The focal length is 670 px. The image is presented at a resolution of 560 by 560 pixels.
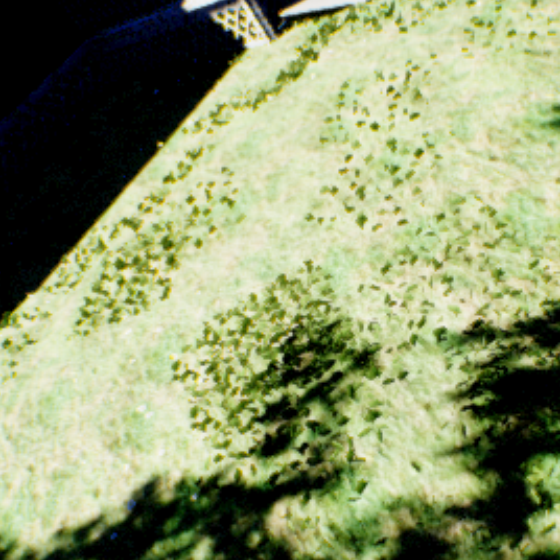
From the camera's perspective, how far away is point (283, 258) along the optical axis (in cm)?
689

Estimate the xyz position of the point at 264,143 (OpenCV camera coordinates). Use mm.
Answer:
(-137, -1694, 8916)

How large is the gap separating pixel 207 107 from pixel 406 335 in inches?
304

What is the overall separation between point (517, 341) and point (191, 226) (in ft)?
15.2

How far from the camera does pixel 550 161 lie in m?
5.86

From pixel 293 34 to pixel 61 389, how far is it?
7.56 meters

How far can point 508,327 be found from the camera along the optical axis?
500 cm

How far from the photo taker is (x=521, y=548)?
13.2ft

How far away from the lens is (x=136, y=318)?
764cm

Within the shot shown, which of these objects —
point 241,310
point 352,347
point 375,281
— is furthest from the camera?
point 241,310

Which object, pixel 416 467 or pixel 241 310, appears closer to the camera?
pixel 416 467

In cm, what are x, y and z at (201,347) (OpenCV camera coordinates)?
(-72, 69, 663)

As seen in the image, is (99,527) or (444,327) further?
(99,527)

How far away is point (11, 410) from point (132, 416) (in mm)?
1985

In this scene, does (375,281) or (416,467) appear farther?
(375,281)

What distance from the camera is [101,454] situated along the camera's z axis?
638 cm

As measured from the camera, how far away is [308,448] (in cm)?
505

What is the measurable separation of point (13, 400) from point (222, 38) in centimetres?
865

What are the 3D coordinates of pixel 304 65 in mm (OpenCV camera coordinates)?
(414, -2986, 9985)

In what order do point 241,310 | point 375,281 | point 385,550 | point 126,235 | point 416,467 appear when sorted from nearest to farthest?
point 385,550, point 416,467, point 375,281, point 241,310, point 126,235

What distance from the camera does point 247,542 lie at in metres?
4.81

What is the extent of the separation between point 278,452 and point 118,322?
320cm

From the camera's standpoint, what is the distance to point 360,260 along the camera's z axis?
6172 millimetres
